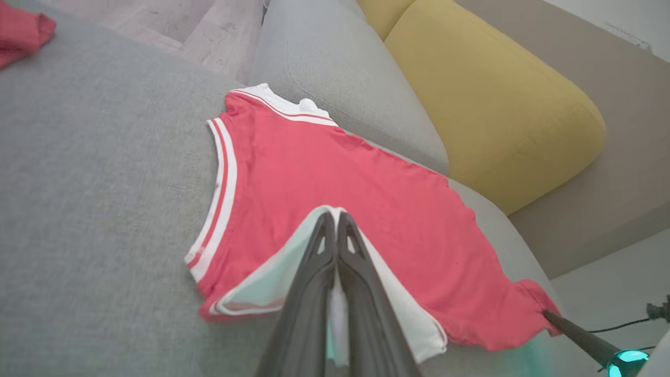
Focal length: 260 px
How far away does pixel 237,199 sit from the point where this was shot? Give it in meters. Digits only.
0.203
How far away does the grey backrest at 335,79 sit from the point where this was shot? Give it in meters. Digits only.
0.589
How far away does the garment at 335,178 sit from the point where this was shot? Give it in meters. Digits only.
0.303
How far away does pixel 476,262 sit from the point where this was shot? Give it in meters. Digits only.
0.355
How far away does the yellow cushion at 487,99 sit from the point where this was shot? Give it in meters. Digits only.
0.781
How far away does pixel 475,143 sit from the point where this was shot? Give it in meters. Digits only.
0.768
